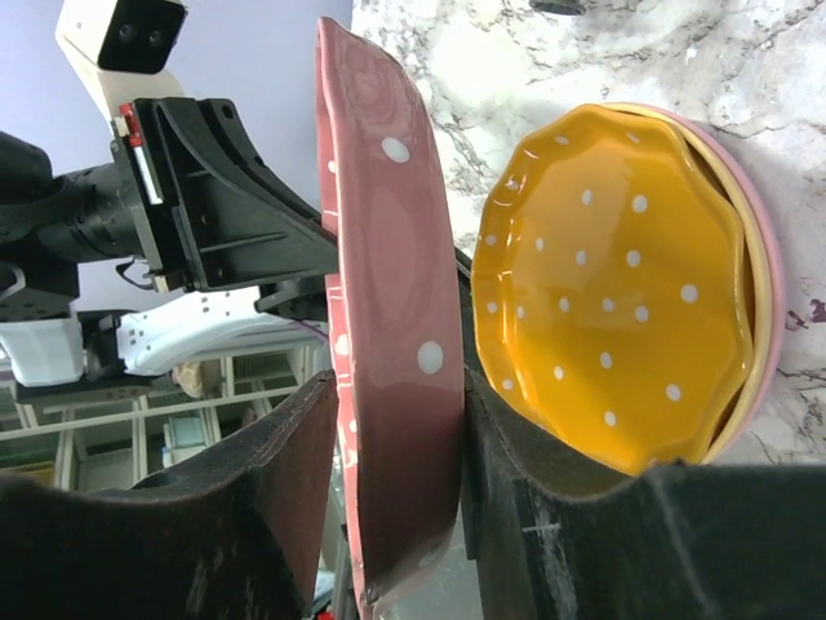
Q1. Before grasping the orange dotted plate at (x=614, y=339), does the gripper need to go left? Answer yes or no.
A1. no

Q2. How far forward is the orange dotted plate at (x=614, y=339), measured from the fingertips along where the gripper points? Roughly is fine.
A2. approximately 0.07 m

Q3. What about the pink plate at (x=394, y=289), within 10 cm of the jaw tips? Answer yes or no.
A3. yes

